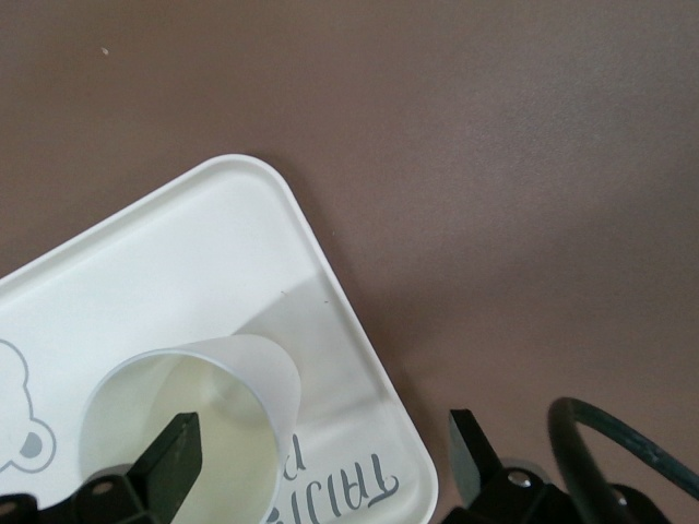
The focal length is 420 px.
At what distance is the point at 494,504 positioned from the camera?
9.4 centimetres

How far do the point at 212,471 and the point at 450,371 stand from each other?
0.126m

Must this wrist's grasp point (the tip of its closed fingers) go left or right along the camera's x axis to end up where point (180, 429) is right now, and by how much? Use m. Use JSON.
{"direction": "left", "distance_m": 0.044}

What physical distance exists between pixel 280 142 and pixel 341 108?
3.7 cm

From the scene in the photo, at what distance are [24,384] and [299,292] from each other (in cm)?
17.1

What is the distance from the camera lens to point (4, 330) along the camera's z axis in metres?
0.242

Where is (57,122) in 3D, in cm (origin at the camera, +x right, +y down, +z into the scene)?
(-16.7, -8.0, 23.7)

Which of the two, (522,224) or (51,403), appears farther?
(51,403)

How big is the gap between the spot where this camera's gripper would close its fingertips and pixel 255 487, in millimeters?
48

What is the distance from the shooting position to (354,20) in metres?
0.222

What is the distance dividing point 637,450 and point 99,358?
0.285m

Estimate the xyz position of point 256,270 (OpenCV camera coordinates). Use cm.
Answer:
(-5.2, 0.3, 22.8)

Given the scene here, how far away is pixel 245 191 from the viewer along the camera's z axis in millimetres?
227

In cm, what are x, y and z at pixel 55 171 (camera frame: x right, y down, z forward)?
(-16.9, -5.2, 23.8)

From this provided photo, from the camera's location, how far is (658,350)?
0.214 metres

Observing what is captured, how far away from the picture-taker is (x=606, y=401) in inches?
8.53

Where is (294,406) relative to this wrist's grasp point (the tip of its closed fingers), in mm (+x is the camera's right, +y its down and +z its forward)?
(-17, 9, 39)

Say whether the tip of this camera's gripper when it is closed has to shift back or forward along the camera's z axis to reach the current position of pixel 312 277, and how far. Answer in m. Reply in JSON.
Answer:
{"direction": "forward", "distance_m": 0.061}

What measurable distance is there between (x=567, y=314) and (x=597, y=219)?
0.167ft

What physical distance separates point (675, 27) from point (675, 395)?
185 millimetres

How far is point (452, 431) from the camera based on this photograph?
0.142 metres

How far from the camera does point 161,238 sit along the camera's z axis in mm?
232

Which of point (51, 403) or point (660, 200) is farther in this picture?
point (51, 403)

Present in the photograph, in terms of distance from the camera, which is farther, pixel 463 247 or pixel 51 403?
pixel 51 403

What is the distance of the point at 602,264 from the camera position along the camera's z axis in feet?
0.705
